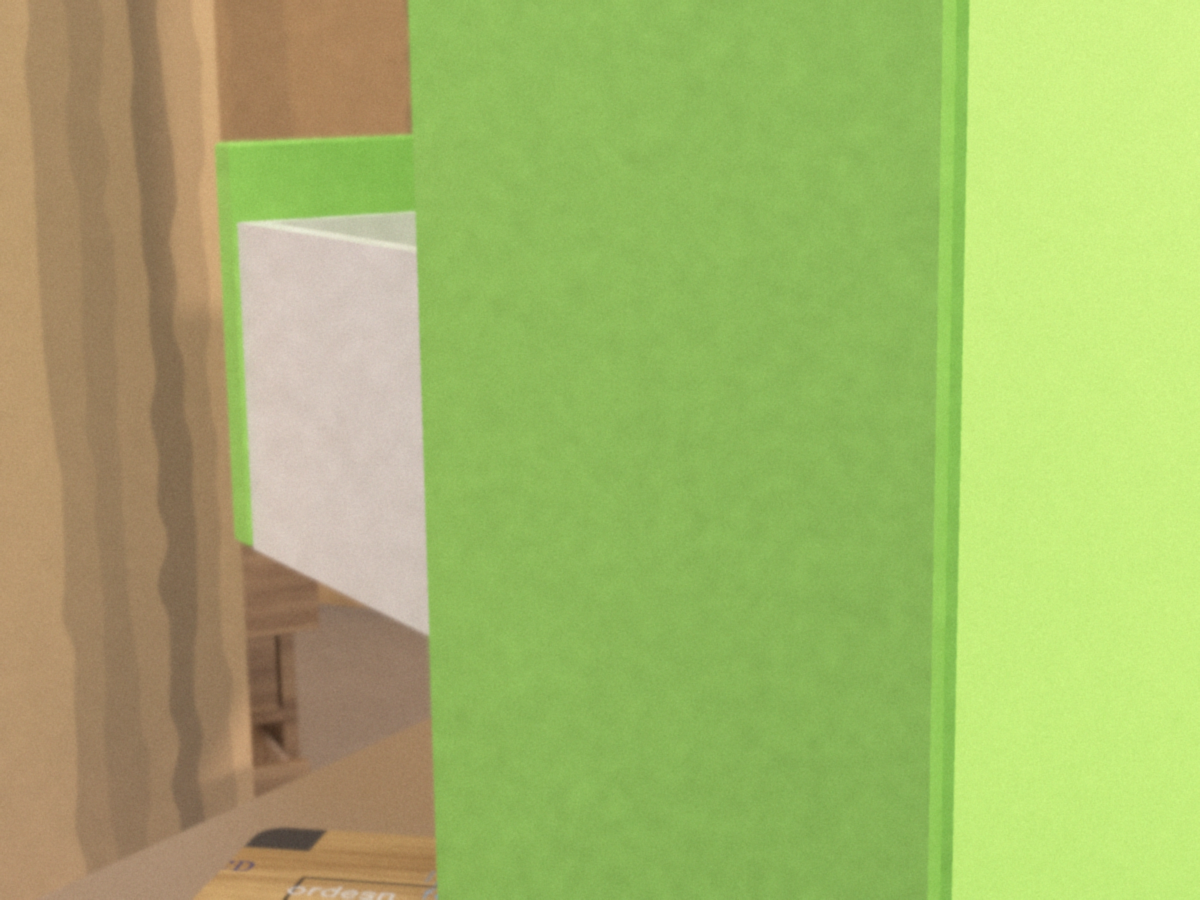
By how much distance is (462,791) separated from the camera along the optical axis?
0.58 metres

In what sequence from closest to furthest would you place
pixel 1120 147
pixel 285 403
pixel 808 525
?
pixel 1120 147 → pixel 808 525 → pixel 285 403

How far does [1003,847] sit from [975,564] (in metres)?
0.06

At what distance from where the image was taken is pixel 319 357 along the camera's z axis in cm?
65.6

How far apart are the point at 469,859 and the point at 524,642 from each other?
0.263 feet

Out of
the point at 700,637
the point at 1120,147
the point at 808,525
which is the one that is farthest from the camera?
the point at 700,637

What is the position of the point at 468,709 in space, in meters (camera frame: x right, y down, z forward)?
(-0.037, 0.073, 0.570)

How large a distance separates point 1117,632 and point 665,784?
0.12m

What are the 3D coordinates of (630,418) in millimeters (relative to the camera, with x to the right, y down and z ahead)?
(7, -7, 482)

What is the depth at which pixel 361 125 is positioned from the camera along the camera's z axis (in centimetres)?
393.4

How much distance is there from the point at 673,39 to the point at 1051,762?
0.17 metres

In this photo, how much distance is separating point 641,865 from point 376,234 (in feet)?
0.97

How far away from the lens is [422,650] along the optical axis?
12.585 feet

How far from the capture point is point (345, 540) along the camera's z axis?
25.82 inches

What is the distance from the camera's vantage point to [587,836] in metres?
0.52

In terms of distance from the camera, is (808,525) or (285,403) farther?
(285,403)

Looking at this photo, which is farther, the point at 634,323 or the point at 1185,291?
the point at 634,323

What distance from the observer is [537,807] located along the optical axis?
0.54 metres

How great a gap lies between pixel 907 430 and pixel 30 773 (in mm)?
756

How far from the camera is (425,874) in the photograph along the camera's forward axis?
832 millimetres

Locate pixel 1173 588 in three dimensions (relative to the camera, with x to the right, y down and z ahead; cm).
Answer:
(12.1, 2.9, 43.0)

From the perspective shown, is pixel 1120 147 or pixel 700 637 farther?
pixel 700 637

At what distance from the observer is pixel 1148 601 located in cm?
42.6
